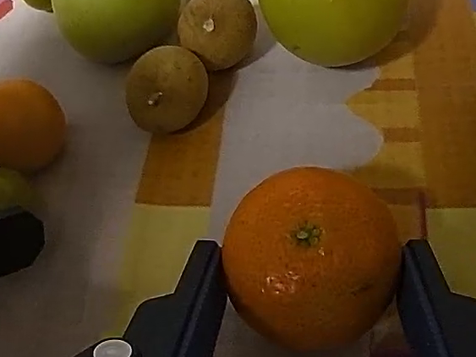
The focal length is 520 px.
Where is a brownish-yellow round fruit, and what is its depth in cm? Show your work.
Pixel: (216, 23)
Endpoints: (190, 0), (250, 52)
Apparent span = sqrt((250 - 190)^2 + (52 - 0)^2) = 79 px
Physical span: about 2.7 cm
Depth = focal length * physical span / apparent span = 520 * 2.7 / 79 = 17.8 cm
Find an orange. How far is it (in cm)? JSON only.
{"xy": [310, 244], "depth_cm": 10.3}
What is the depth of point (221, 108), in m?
0.172
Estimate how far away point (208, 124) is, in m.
0.169
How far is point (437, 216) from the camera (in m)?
0.143
